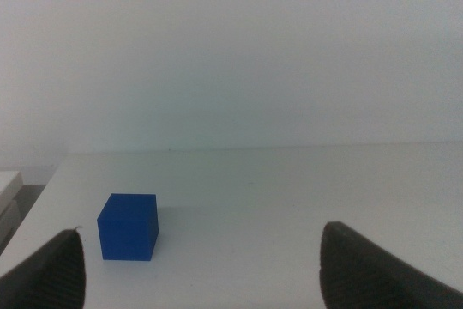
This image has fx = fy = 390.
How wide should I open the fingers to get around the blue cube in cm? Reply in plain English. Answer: 6.5 centimetres, roughly.
